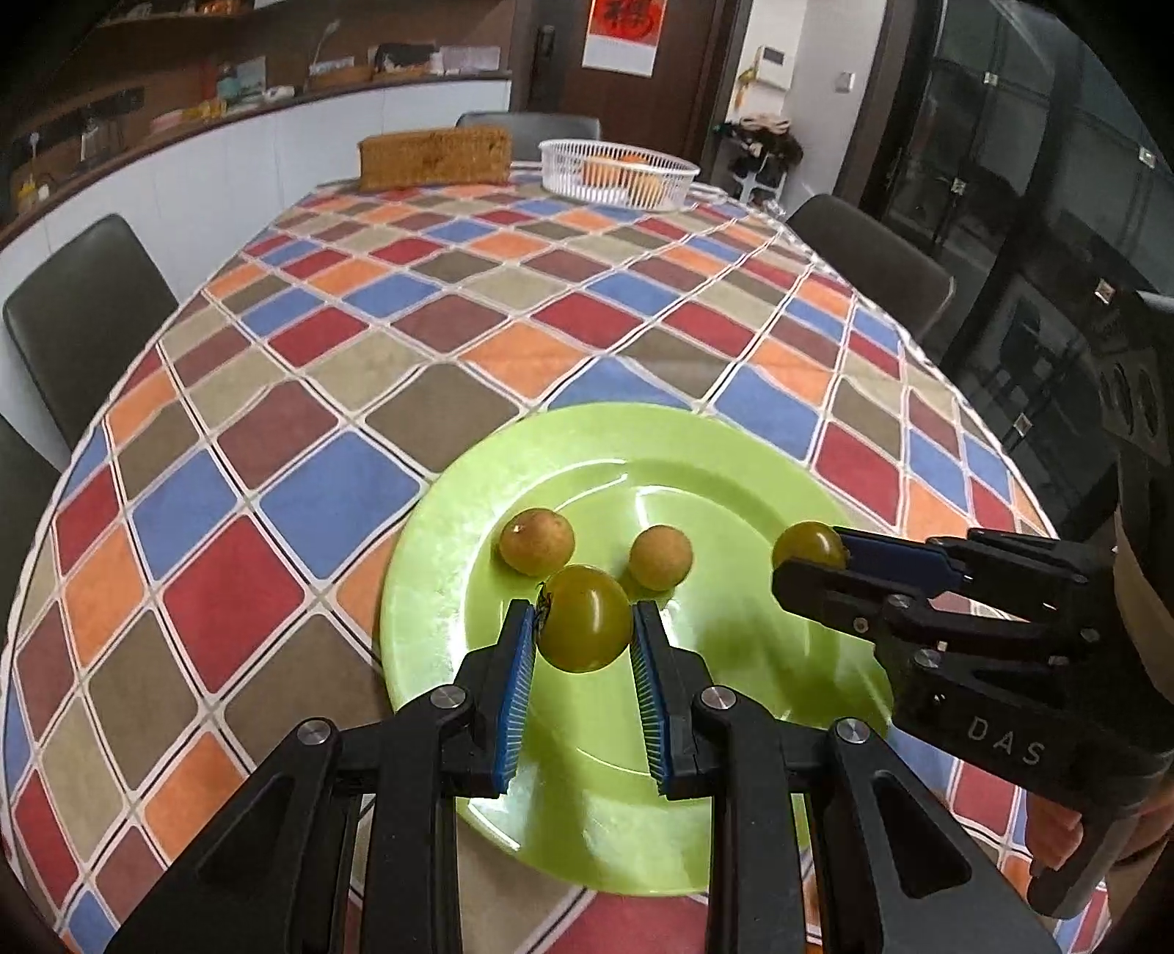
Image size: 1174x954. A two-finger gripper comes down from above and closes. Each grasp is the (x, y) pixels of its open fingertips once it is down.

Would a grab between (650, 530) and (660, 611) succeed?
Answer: Yes

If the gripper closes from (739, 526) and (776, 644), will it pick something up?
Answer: No

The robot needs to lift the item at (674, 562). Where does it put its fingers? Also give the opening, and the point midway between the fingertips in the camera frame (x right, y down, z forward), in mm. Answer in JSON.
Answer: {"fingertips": [[643, 510], [666, 637]], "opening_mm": 64, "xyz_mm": [30, 28, 185]}

